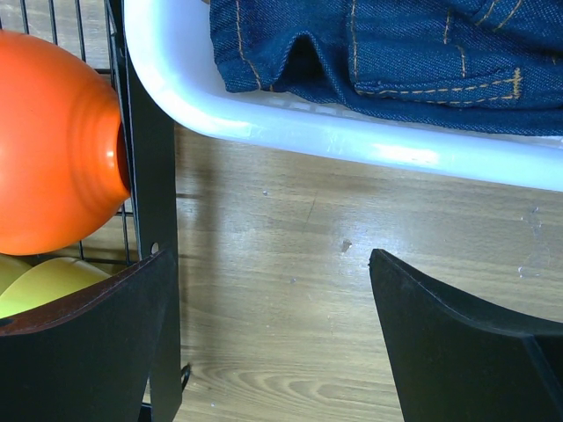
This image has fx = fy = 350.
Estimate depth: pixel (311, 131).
Depth: 12.3 centimetres.
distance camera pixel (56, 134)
About 14.7 centimetres.
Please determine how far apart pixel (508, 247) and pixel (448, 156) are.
About 15.0 centimetres.
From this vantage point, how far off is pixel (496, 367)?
About 6.1 centimetres.
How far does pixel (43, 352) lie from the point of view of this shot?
It's about 6.9 centimetres away.
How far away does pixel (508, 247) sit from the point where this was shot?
Maybe 22.8 centimetres.
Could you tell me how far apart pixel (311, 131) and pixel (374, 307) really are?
Best guess: 17.1 centimetres.
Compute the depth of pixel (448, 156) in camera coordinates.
Roughly 11.9 centimetres.
